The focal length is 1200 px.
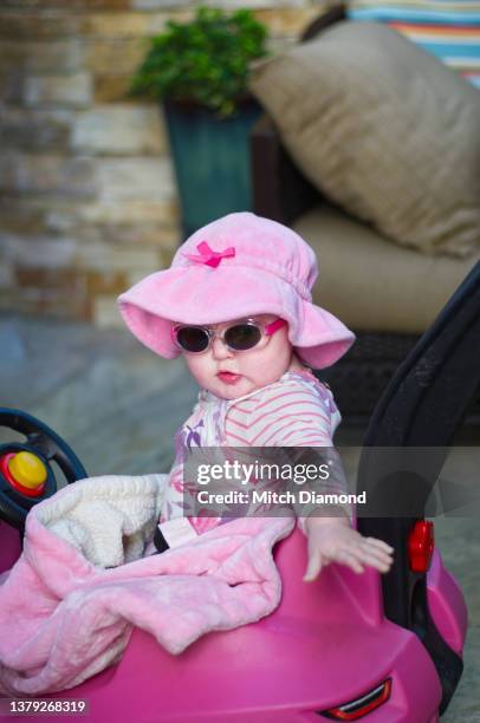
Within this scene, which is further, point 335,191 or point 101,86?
point 101,86

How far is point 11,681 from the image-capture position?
1.40 metres

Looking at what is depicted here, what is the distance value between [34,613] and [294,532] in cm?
33

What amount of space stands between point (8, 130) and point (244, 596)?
2574 mm

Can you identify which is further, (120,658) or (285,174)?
(285,174)

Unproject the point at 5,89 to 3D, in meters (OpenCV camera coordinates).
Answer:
(-0.69, -0.80, 3.55)

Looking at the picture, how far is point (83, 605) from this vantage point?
4.23ft

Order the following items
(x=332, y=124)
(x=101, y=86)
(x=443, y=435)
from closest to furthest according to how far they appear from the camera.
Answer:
(x=443, y=435) < (x=332, y=124) < (x=101, y=86)

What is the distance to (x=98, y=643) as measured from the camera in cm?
130

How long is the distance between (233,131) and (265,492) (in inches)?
82.7

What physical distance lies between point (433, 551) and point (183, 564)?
32 cm

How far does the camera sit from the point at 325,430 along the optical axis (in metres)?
1.33

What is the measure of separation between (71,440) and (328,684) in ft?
5.14

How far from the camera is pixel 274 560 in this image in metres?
1.34

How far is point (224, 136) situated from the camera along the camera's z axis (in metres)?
3.35

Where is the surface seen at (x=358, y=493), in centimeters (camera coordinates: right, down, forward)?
(13, 14, 130)

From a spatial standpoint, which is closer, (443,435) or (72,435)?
(443,435)

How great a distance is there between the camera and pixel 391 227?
249 centimetres

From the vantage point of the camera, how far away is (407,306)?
2434 mm

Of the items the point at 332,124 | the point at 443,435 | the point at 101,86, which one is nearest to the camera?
the point at 443,435

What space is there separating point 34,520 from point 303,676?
1.22 ft

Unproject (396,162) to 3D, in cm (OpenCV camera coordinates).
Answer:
(32, -40, 244)

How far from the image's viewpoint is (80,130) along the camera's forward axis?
3.54 metres
